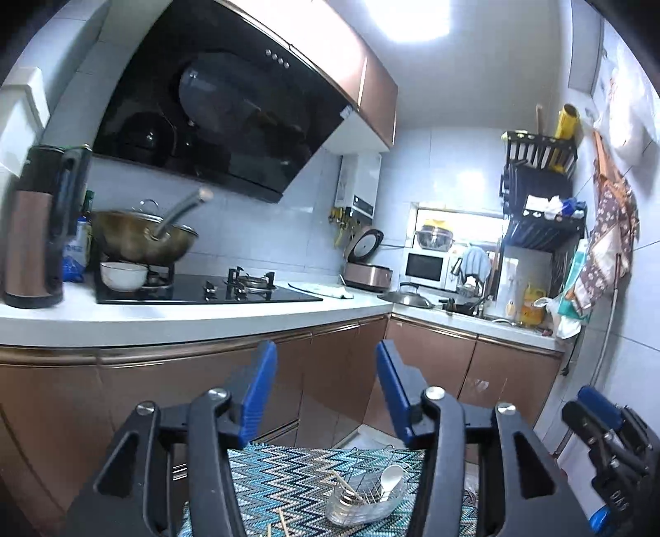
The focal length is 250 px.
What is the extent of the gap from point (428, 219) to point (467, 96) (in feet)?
3.123

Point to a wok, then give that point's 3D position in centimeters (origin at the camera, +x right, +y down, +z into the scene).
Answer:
(140,242), at (-40.7, -7.8, 44.0)

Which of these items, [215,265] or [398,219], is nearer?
[215,265]

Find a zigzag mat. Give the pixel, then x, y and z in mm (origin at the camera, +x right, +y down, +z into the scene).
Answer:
(280,476), at (-103, 439, 429)

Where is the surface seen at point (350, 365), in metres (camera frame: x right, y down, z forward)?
(0.097, 0.351, 0.976)

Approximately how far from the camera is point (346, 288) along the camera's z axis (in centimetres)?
163.2

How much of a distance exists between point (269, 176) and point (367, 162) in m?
0.849

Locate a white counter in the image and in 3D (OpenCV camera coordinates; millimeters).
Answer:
[164, 318], at (-280, 69, 368)

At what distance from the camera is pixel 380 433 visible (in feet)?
3.871

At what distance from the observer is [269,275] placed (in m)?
0.881

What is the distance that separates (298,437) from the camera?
0.768 metres

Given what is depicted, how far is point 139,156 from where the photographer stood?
2.034 feet

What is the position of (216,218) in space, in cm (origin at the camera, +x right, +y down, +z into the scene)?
(-47.3, -25.4, 99.2)

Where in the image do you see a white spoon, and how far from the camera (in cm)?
(391, 480), 35.2 cm

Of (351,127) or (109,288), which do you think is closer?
(109,288)

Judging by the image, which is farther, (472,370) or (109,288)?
(472,370)

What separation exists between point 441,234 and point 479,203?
0.365m

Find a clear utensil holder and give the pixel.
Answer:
(367,502)

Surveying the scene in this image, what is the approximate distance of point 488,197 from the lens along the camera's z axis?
1.430 meters

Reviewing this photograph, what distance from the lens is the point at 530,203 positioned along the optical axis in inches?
33.65

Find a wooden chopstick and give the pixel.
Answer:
(283, 523)

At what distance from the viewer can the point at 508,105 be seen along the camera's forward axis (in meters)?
1.051

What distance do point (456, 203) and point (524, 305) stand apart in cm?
83.9
